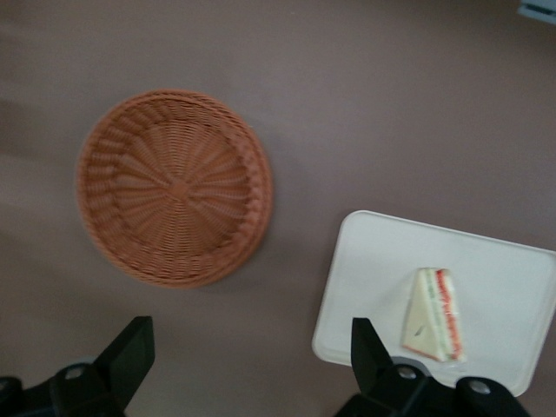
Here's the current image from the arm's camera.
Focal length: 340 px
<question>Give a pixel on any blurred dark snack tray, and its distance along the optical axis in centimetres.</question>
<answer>This photo doesn't show any blurred dark snack tray.</answer>
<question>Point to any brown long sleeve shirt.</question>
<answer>No brown long sleeve shirt in view, so I can't say.</answer>
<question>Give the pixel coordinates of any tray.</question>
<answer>(374, 269)</answer>
